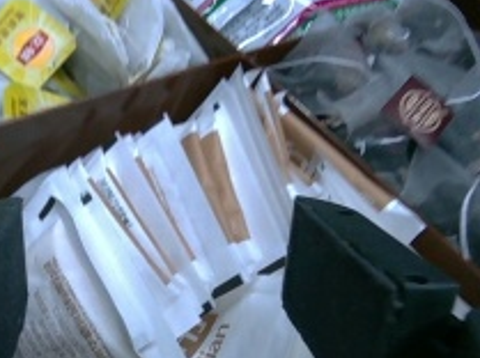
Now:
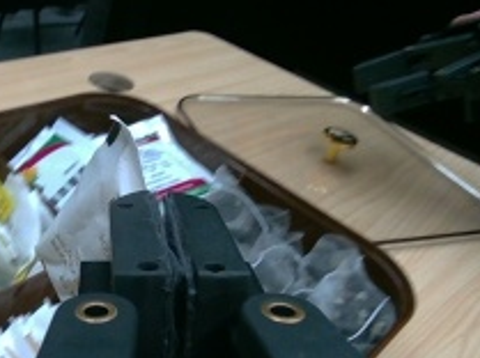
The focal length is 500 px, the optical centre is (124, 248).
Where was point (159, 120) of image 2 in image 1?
out of view
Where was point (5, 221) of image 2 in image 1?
[116, 19]
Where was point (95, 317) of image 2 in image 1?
on the gripper
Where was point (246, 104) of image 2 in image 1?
out of view
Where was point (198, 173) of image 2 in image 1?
out of view
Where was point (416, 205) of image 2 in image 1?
out of view
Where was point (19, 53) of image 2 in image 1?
out of view
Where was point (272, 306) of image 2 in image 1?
on the gripper
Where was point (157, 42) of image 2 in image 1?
out of view
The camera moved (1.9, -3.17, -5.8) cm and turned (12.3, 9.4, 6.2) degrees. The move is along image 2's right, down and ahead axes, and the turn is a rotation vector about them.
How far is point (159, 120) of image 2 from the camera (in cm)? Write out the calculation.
In image 1: out of view, so can't triangulate
Estimated depth ~ 35.5 cm
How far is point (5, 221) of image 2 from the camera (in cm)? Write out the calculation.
In image 1: (116, 19)
Lens distortion: small
With the camera's turn undone = (116, 19) rotated by (-12.3, -9.4, -6.2) degrees = (18, 142)
Disparity in y = 142 - 221 = -79 px
Pixels from centre = 142 - 248 = -106 px
Depth = (focal length * move down - pixels from centre * move ahead) / disparity = (500 * (-3.17) - (-106) * (-5.8)) / (-79) = (-1585 - 614.8) / (-79) = -2199.8 / (-79) = 27.8 cm
